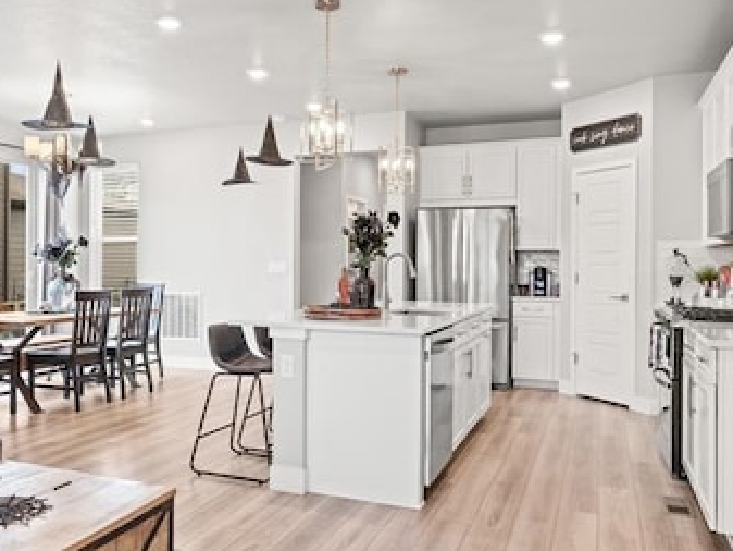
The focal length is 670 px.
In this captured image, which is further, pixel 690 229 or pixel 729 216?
pixel 690 229

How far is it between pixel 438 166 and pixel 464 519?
4680mm

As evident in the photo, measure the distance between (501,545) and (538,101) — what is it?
4.79 meters

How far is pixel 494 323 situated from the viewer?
6.89m

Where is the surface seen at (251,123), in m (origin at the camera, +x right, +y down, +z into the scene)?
(-1.34, -1.75, 7.54)

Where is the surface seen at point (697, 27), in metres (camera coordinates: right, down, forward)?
(2.15, -1.64, 4.61)

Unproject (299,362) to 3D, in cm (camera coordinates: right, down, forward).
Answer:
(-38, 48, 364)

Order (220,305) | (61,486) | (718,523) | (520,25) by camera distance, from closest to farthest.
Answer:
1. (61,486)
2. (718,523)
3. (520,25)
4. (220,305)

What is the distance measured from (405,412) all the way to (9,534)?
6.82 ft

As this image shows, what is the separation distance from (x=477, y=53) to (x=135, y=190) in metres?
4.90

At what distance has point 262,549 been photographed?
9.48ft

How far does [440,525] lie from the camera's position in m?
3.26

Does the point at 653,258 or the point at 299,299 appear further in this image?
the point at 299,299

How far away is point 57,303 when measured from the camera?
254 inches

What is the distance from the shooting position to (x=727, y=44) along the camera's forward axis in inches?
196

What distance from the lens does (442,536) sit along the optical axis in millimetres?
3124

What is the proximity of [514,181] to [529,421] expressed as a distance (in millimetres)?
2700

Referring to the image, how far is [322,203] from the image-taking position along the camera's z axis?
328 inches

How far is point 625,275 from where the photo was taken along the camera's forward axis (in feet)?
19.9

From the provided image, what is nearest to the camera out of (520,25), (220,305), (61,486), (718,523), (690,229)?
(61,486)

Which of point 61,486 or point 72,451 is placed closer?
point 61,486

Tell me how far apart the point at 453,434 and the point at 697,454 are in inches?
51.4

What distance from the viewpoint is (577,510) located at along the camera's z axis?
11.6 feet
